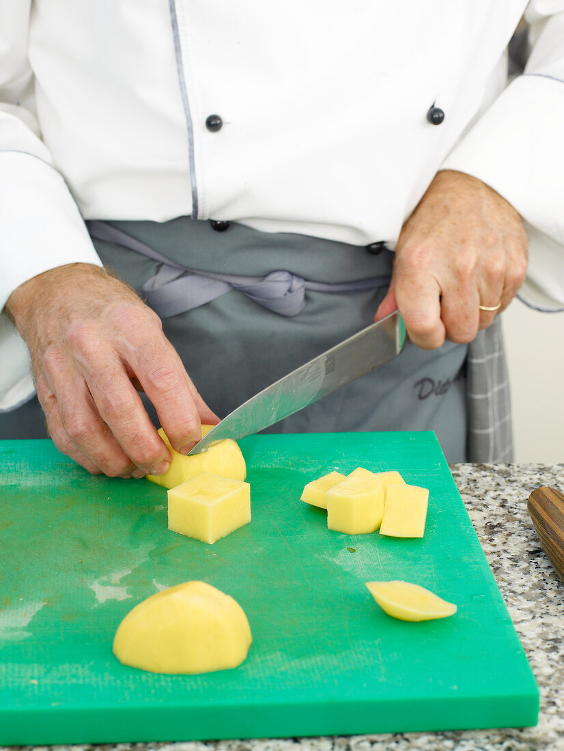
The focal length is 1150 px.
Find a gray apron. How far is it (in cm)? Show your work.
Pixel: (276, 331)
Edges: (89, 226), (465, 412)
Size in the image = sqrt((465 - 89)^2 + (412 - 226)^2) = 419 px
Physical size ≈ 35.0 cm
Depth = focal length * physical size / size in the image = 1150 * 35.0 / 419 = 96.1 cm
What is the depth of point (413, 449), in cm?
86.5
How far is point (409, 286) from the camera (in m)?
0.887
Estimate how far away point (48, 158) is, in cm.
92.1
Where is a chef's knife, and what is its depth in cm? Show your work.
Pixel: (313, 381)
Edges: (188, 455), (405, 327)
Size in the image = sqrt((405 - 188)^2 + (455 - 327)^2) = 252 px
Physical size ≈ 19.1 cm
Depth = focal length * physical size / size in the image = 1150 * 19.1 / 252 = 87.2 cm
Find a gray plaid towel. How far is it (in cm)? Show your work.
Pixel: (489, 398)
Edges: (489, 461), (495, 318)
Size in the image = sqrt((495 - 489)^2 + (461 - 318)^2) = 143 px
Physical size ≈ 13.1 cm
Depth = focal length * physical size / size in the image = 1150 * 13.1 / 143 = 105.3 cm
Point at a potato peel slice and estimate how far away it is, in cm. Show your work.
Pixel: (409, 601)
Edges: (367, 586), (454, 613)
Size in the image = sqrt((454 - 367)^2 + (613 - 586)^2) = 91 px
Physical size ≈ 5.4 cm
Depth = focal length * physical size / size in the image = 1150 * 5.4 / 91 = 68.2 cm
